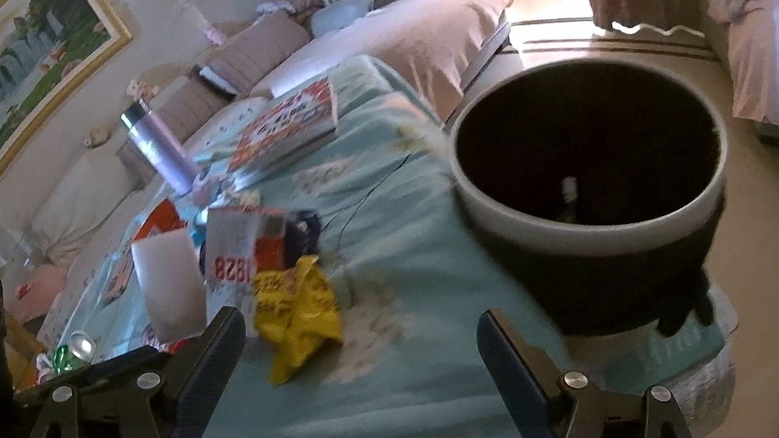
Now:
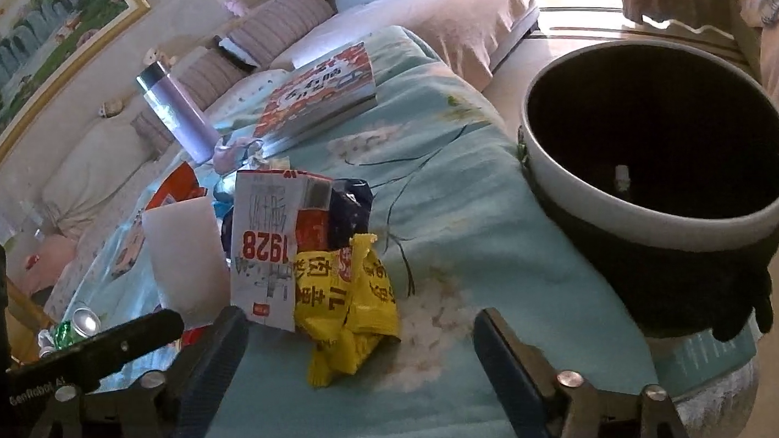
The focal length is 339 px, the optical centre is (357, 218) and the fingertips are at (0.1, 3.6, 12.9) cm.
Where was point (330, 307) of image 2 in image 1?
[279, 316]
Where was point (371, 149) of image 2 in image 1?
[329, 180]
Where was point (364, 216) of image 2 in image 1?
[313, 241]
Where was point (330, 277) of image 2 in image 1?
[281, 291]
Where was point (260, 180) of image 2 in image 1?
[226, 215]
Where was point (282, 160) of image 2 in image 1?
[253, 193]
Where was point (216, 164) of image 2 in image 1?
[194, 197]
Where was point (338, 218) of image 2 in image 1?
[292, 244]
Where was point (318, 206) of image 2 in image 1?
[274, 235]
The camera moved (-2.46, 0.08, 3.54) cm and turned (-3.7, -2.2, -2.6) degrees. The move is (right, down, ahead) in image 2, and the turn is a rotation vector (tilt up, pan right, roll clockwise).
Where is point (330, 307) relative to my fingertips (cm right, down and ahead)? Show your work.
Match in image 1: (279, 316)
Lens distortion: too large to triangulate
Depth by eye ≈ 13.8 cm
Right of the camera = (x − centre x) × depth / focal length = (330 − 357) × 13.8 / 339 = -1.1 cm
Down from the camera = (y − centre y) × depth / focal length = (307 − 218) × 13.8 / 339 = 3.6 cm
From the fingertips = (right, down, depth) − fingertips = (-1.1, 3.6, 13.8) − (0.1, 3.6, 12.9) = (-1.2, 0.0, 0.9) cm
Between the fingers? maybe
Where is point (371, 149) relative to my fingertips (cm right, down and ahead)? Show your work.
Match in image 1: (329, 180)
Lens distortion: small
Corrected for the turn = (329, 180) rotated by (3.7, 2.2, 2.6) degrees = (344, 157)
Disparity in x = 344 − 371 = -27 px
Pixels from centre = 344 − 357 = -13 px
Depth = (focal length × move right − pixels from centre × move ahead) / disparity = (339 × (-2.46) − (-13) × 3.54) / (-27) = (-833.94 − (-46.02)) / (-27) = -787.92 / (-27) = 29.2 cm
Right of the camera ≈ 1.3 cm
Down from the camera ≈ -6.1 cm
From the fingertips = (right, down, depth) − fingertips = (1.3, -6.1, 29.2) − (0.1, 3.6, 12.9) = (1.2, -9.7, 16.3) cm
Between the fingers? no
